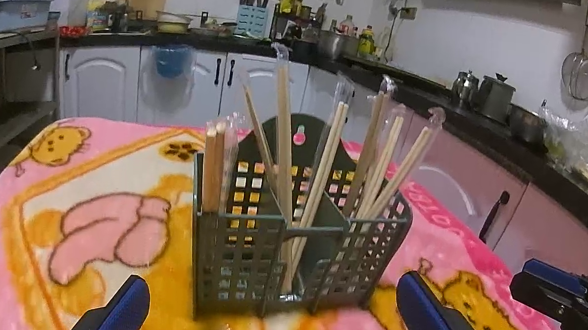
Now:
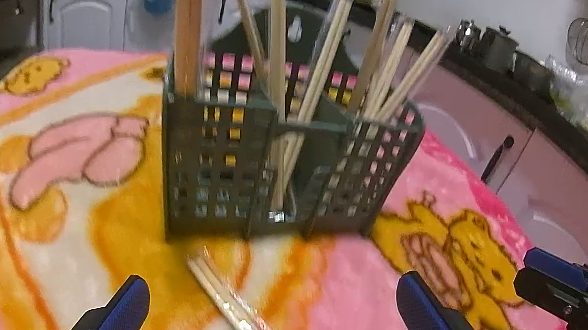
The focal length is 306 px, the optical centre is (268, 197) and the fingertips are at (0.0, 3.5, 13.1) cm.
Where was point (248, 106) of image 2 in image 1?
[261, 217]
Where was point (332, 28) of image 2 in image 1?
[332, 130]
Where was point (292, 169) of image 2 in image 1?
[299, 258]
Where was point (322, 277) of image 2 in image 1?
out of view
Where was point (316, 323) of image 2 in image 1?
out of view
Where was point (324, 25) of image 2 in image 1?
[325, 130]
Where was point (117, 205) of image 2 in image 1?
[149, 286]
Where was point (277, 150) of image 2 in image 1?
[286, 247]
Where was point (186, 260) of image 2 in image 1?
out of view
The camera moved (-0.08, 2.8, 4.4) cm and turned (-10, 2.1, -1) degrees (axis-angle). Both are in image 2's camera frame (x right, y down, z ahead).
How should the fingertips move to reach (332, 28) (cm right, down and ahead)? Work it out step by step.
Same point in image 1: (332, 130)
Lens distortion: too large to triangulate
Depth by eye ≈ 20.4 cm
Right of the camera ≈ 4.9 cm
Down from the camera ≈ -12.9 cm
Offset = (right, down, depth) - fingertips = (4.9, -12.9, 20.4) - (0.0, 3.5, 13.1) = (4.9, -16.4, 7.3) cm
Is that point where the fingertips would close? no
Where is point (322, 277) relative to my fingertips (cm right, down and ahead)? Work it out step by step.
Same point in image 1: out of view, so can't triangulate
Depth by eye ≈ 21.6 cm
Right of the camera ≈ 4.0 cm
Down from the camera ≈ 5.9 cm
Offset = (right, down, depth) - fingertips = (4.0, 5.9, 21.6) - (0.0, 3.5, 13.1) = (4.0, 2.4, 8.5) cm
Is that point where the fingertips would close? no
